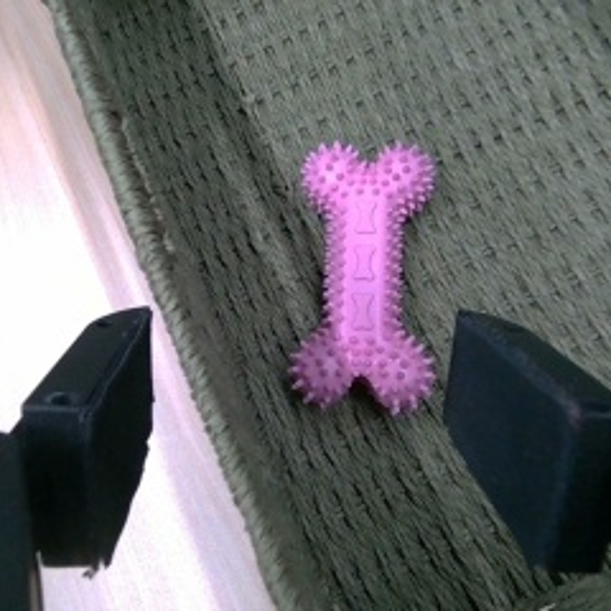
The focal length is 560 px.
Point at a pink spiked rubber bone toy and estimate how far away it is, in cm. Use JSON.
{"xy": [367, 197], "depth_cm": 23.6}
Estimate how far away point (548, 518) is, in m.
0.072
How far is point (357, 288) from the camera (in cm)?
22.6
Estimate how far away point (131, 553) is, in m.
0.247
